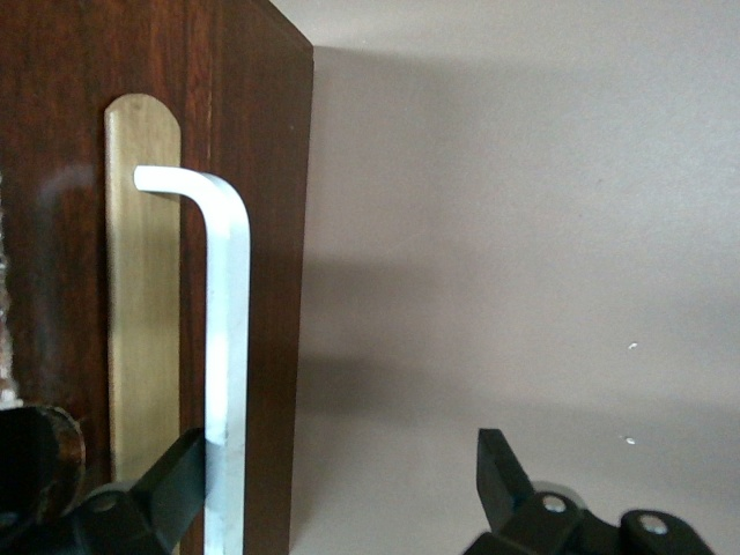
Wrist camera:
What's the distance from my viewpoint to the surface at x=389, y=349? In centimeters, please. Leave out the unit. 28.0
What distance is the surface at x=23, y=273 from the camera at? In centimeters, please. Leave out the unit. 11.5
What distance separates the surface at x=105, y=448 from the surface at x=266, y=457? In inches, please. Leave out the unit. 4.7
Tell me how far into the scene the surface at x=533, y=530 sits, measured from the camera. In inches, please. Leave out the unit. 3.7
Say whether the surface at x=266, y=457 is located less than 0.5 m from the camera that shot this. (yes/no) Yes
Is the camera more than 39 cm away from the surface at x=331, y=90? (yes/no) No
